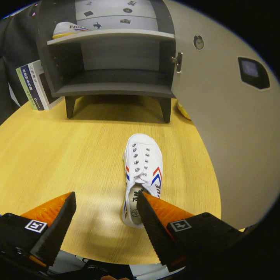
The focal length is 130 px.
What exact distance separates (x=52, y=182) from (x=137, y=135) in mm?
144

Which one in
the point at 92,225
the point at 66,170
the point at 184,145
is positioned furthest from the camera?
the point at 184,145

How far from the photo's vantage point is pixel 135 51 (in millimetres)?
270

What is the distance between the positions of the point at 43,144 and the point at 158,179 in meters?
0.209

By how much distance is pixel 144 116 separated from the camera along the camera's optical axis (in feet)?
0.878

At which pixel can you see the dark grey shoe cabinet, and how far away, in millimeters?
[113, 58], 283 millimeters

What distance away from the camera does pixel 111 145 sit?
20.1cm

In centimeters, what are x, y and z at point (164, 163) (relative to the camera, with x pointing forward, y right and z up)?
(18.6, 3.8, -4.0)

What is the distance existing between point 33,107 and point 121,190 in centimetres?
33.8

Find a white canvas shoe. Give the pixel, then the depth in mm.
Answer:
[143, 167], 145 mm

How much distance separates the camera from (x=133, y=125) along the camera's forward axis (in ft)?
0.794

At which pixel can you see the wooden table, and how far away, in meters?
(51,155), 0.171 meters

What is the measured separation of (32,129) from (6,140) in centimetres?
8.8

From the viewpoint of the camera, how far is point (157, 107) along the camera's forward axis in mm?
298

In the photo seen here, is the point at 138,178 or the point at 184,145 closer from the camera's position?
the point at 138,178

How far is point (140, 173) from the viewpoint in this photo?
0.140 metres

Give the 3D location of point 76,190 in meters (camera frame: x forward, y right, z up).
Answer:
(0.139, -0.079, -0.077)

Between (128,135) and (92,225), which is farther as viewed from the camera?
(128,135)

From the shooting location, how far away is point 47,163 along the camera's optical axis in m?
0.160

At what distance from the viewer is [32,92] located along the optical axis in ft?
0.680
